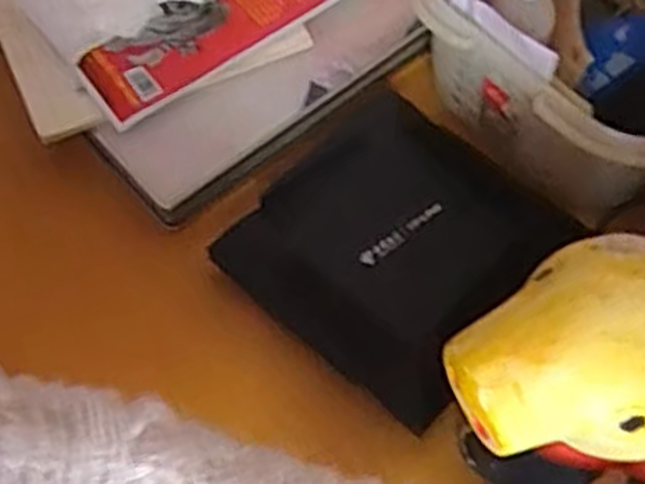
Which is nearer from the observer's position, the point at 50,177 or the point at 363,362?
the point at 363,362

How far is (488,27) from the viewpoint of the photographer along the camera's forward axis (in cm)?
55.7

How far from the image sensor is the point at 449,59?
62.7 centimetres

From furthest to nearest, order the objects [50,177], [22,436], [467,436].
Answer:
[50,177]
[467,436]
[22,436]

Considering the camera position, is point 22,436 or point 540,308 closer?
point 22,436

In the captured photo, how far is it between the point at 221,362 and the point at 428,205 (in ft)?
0.571

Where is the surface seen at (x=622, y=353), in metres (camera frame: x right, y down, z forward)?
(0.114, 0.043, 0.348)

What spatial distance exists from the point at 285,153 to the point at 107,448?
0.350 m

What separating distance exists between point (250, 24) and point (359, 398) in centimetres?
27.4

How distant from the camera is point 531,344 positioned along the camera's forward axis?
1.163 ft

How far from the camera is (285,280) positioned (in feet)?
1.838

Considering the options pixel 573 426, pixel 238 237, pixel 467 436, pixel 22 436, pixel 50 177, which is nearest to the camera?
pixel 22 436

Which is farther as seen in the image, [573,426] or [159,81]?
[159,81]

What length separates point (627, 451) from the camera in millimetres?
376

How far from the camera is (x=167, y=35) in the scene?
63.8 centimetres

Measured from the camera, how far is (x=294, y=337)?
0.569 m

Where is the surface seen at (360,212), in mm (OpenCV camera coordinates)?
(24, -19, 576)

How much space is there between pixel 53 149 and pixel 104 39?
3.30 inches

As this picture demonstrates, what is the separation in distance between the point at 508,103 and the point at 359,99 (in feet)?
0.363

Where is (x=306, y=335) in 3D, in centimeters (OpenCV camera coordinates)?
(-1.0, 5.8, 56.4)

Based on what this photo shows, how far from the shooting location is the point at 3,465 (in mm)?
271

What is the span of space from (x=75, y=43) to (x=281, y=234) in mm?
204

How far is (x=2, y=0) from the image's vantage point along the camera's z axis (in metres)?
0.663
